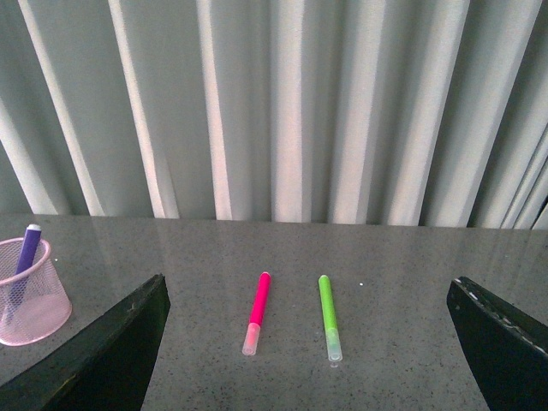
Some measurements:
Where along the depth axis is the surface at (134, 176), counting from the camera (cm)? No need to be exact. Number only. 67
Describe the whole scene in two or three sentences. Two bright markers, one pink and one green, lie apart from each other on a dark grey surface, with a pale pink mesh holder containing a purple marker at the left edge. Light grey curtains hang in folds behind them. Two dark gripper fingers reach in from the lower left and lower right.
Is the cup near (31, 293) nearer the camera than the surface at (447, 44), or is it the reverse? cup near (31, 293)
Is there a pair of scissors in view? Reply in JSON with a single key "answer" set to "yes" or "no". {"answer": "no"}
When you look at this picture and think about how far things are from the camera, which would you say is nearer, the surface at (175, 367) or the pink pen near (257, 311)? surface at (175, 367)
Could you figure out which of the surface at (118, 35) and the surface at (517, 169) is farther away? surface at (517, 169)
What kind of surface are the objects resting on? They are resting on a flat, dark grey speckled surface.
